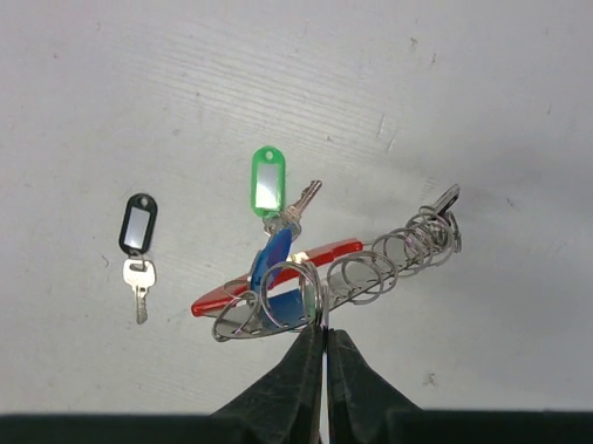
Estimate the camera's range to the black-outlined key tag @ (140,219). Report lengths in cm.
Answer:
Around 34.0 cm
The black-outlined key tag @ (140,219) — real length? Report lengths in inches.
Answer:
Around 1.9 in
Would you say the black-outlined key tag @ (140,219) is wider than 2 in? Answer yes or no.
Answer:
No
